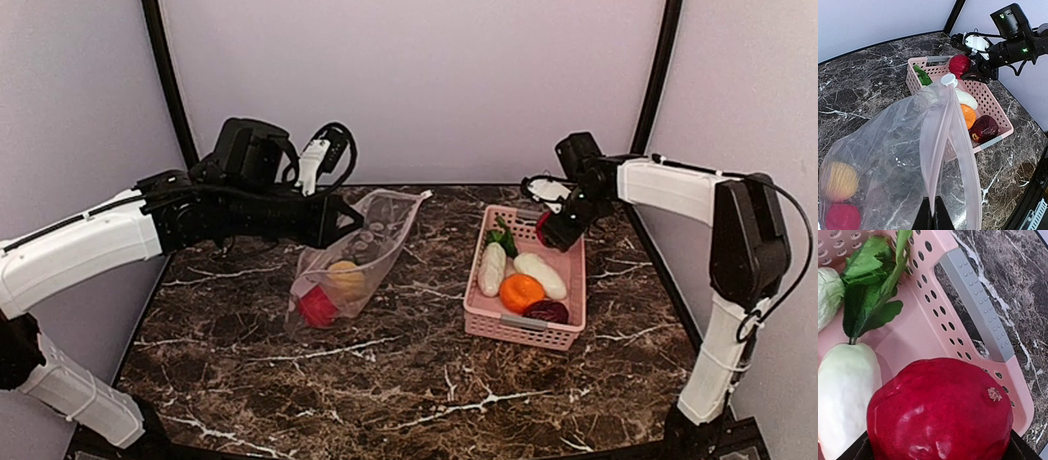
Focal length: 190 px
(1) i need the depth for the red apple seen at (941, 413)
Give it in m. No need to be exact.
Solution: 0.06 m
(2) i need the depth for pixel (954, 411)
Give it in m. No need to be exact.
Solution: 0.06 m
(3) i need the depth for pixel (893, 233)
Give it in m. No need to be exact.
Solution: 0.13 m
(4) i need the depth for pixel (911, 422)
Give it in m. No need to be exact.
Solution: 0.06 m
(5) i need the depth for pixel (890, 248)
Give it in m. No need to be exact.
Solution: 0.14 m
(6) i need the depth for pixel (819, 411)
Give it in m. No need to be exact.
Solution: 0.12 m
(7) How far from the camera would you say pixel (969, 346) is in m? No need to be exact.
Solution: 0.15 m
